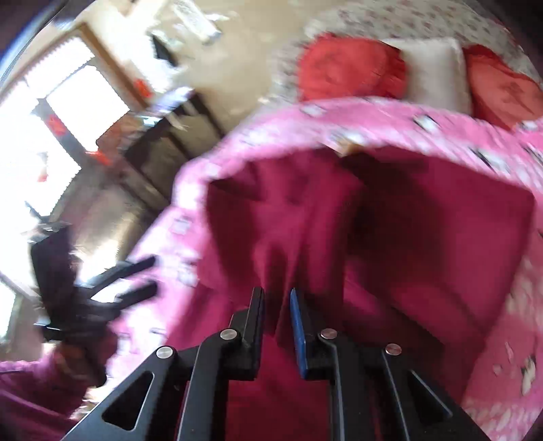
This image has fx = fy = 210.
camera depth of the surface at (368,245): 18 cm
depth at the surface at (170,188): 219 cm
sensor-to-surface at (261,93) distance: 117 cm
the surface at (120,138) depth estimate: 141 cm
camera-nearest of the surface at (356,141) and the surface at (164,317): The surface at (356,141)
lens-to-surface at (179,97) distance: 131 cm
